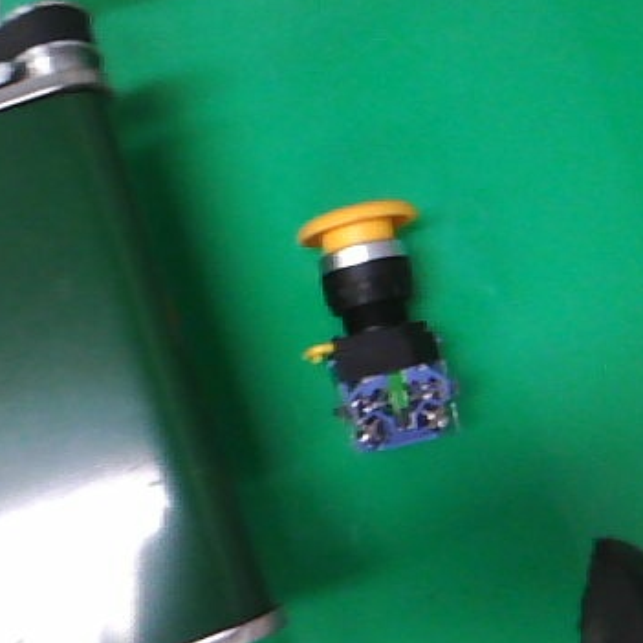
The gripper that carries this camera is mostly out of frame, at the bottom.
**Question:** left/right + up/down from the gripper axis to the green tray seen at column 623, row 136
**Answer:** Move the gripper 117 mm to the right and 39 mm up.

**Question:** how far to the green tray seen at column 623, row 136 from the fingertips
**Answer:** Estimated at 251 mm.

